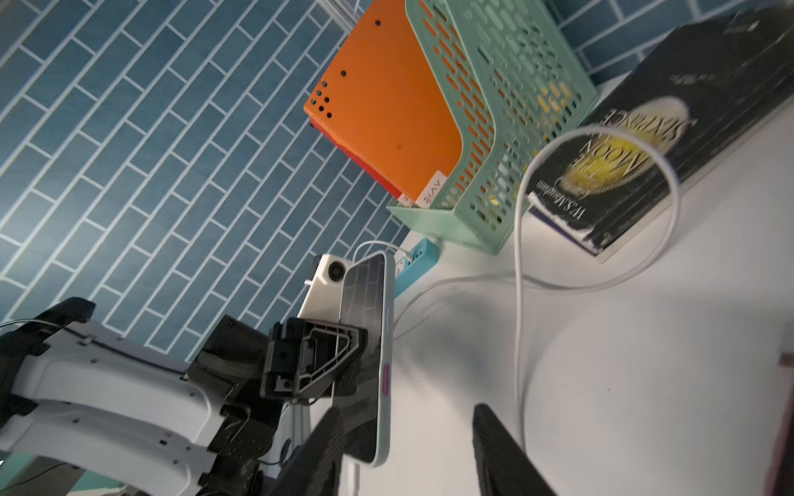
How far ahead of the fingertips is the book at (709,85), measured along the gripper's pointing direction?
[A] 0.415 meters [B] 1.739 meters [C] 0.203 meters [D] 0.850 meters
C
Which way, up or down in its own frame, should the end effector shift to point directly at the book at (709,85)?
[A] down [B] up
B
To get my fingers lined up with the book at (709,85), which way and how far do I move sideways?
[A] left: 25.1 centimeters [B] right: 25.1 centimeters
B
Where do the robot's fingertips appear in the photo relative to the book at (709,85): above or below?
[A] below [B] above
A
